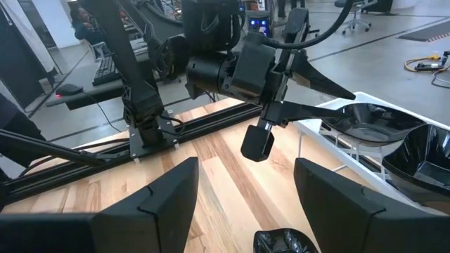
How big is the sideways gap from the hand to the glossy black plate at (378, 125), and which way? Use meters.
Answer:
right: 0.188 m
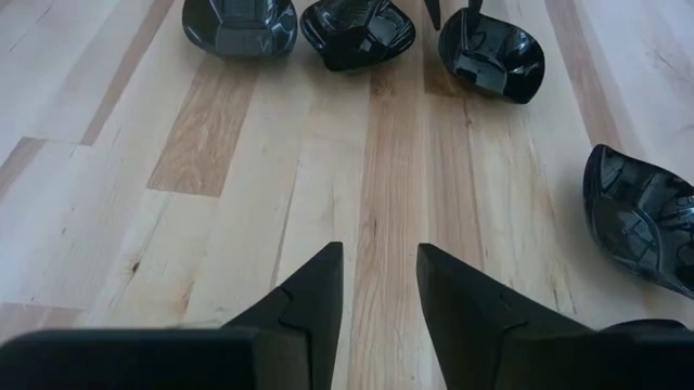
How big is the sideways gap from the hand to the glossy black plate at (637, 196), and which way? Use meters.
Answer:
right: 0.173 m
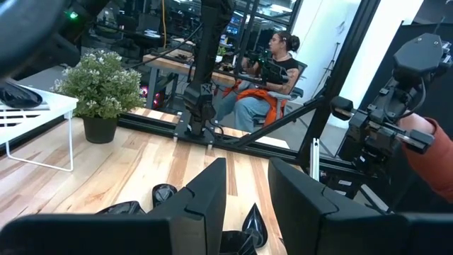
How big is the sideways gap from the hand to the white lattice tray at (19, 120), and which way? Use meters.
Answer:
left: 0.308 m
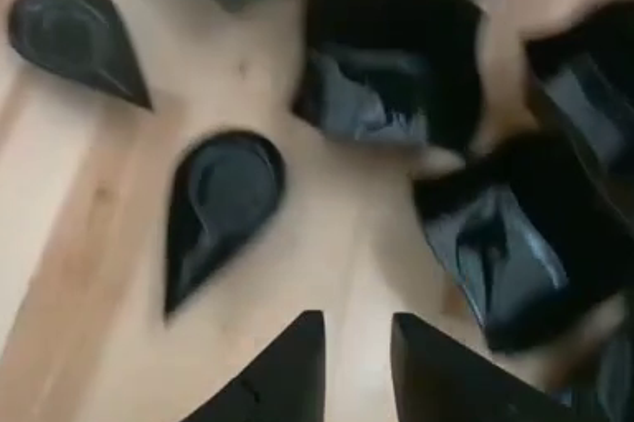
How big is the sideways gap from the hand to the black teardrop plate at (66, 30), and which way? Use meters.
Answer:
left: 0.119 m
